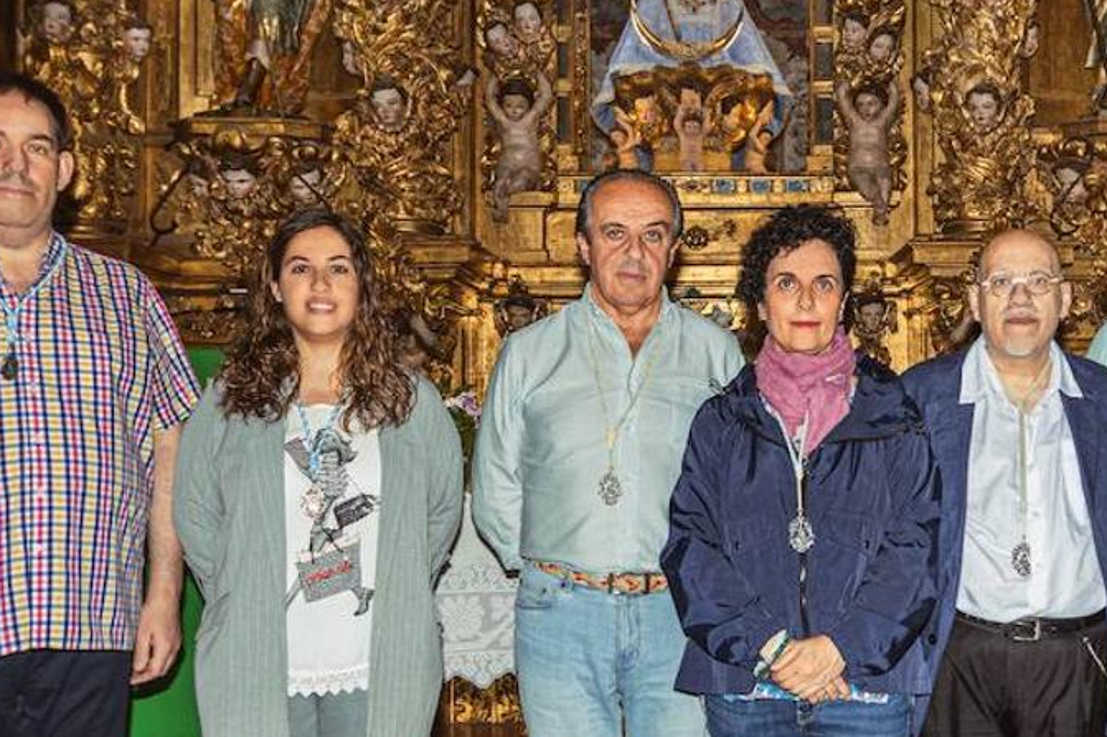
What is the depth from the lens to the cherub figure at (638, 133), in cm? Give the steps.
Edge pixels: (648, 96), (648, 170)
Actual span across the view ≈ 34.5 cm
Apparent span = 170 − 96 = 74 px
Focal length ≈ 1630 px
Depth = focal length × actual span / apparent span = 1630 × 34.5 / 74 = 759.9 cm
